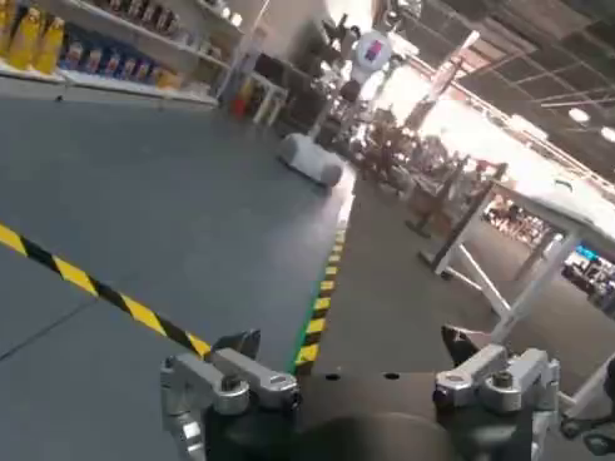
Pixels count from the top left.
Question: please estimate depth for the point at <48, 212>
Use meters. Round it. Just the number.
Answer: 1.20

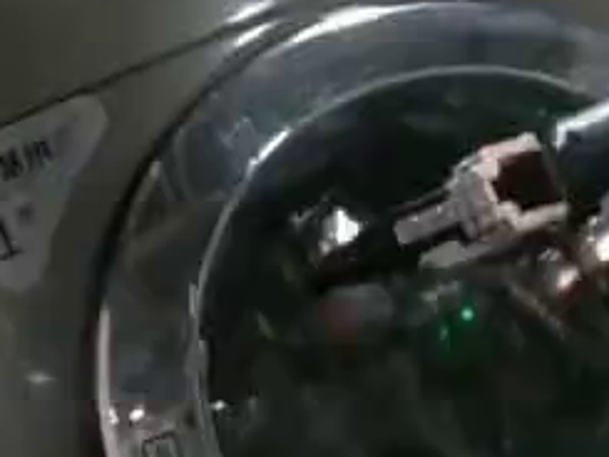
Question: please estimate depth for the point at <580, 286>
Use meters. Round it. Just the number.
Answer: 0.64

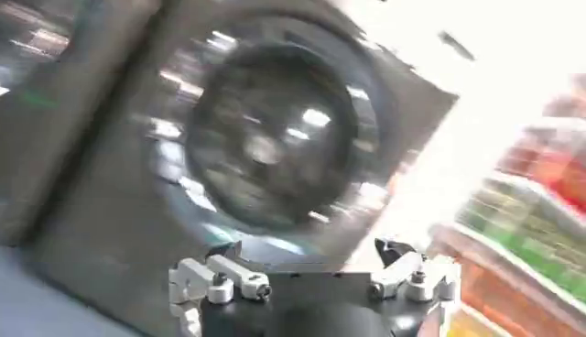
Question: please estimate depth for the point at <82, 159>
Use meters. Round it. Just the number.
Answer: 0.78

